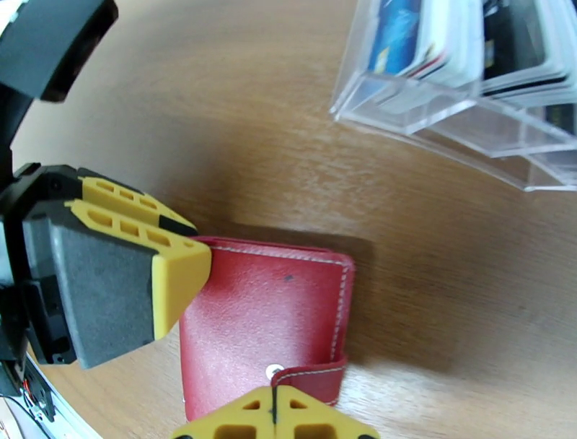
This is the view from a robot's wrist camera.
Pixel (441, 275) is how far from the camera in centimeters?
11.2
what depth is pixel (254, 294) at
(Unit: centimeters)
12.6
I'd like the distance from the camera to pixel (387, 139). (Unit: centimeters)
11.6
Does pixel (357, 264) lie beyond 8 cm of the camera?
yes
